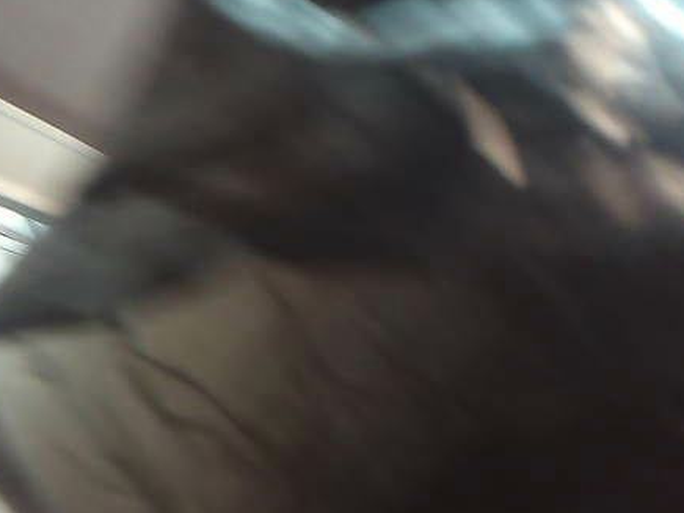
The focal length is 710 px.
Depth reading at the surface at [334, 444]? A rough figure will do.
About 100mm
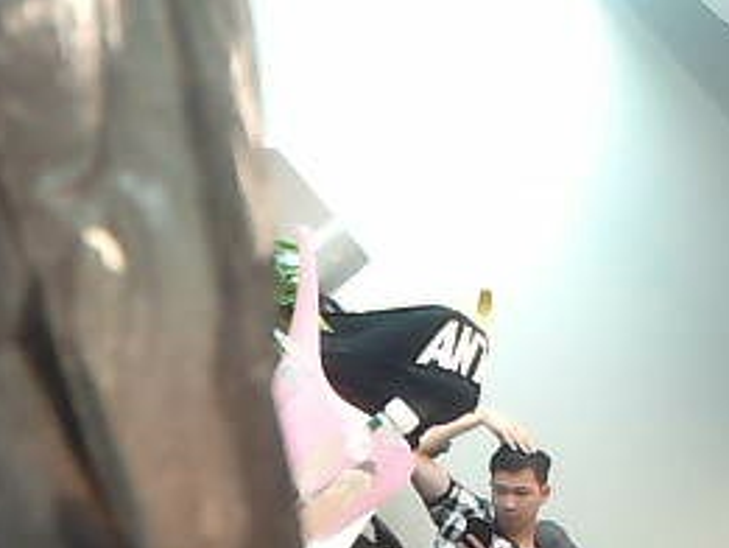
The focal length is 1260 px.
Depth reading at the surface at [708, 367]? A rough figure will do.
About 5121mm
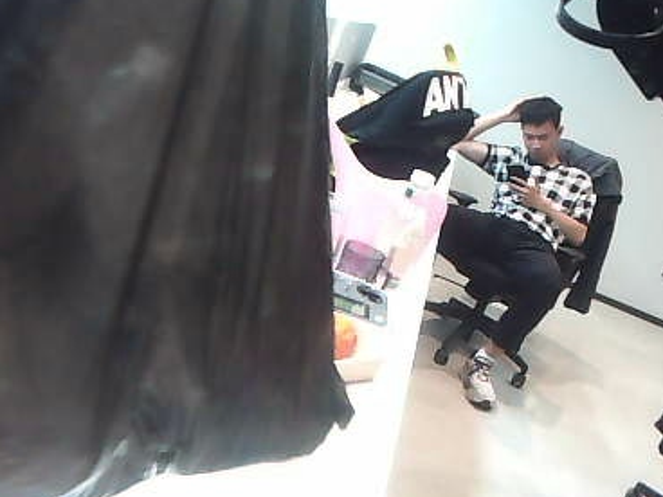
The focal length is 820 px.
Depth reading at the surface at [456, 139]? A rough figure will do.
About 2162mm
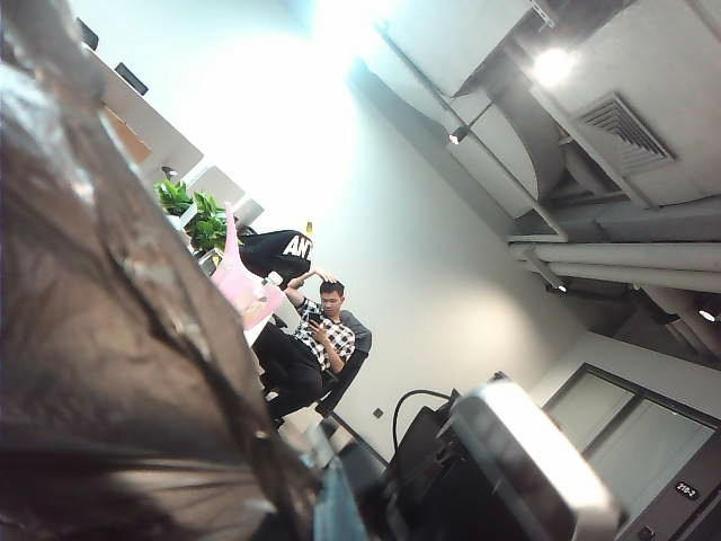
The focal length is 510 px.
Depth reading at the surface at [363, 459]? A rough figure will do.
About 240mm
